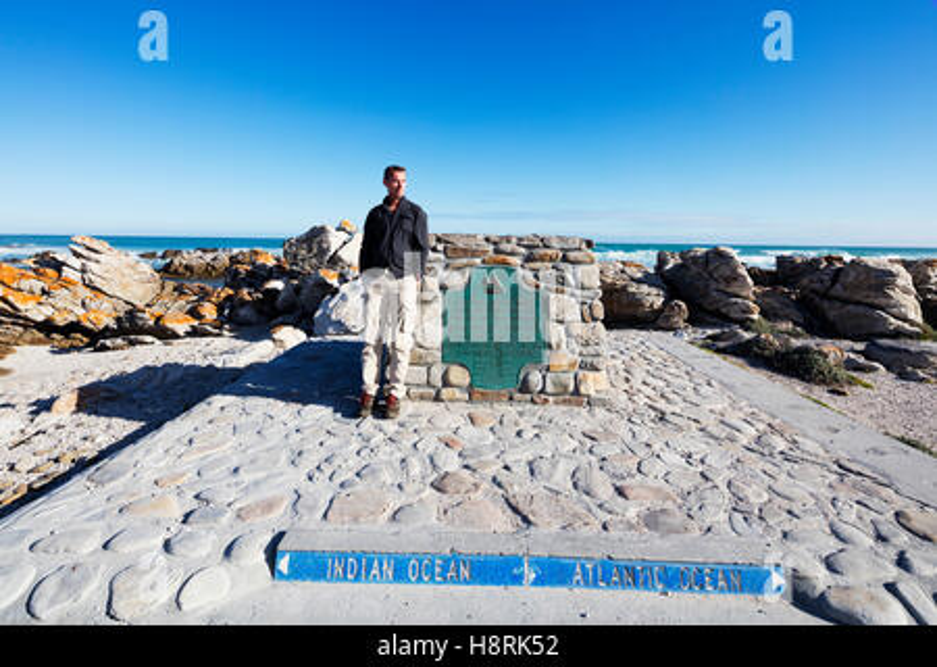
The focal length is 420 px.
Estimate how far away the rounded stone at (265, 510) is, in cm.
271.1
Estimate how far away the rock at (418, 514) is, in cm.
269.9
